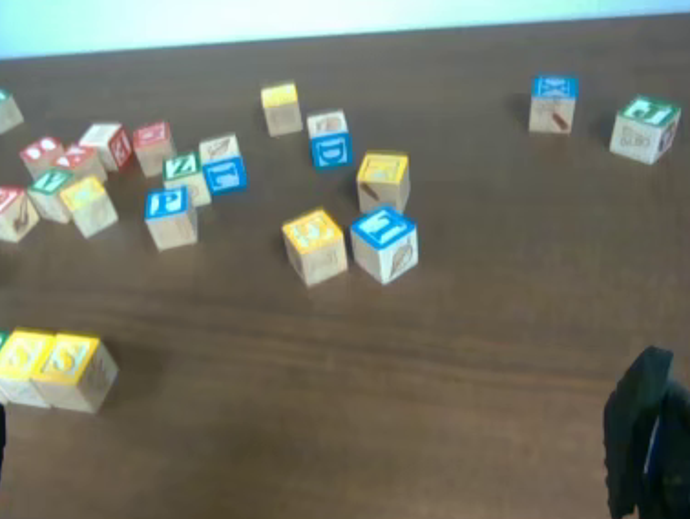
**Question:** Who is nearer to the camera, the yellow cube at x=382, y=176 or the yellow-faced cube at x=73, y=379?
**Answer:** the yellow-faced cube

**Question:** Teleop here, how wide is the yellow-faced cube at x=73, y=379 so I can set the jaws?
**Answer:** 3.9 cm

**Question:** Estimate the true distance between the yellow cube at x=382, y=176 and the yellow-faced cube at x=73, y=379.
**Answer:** 23.2 cm

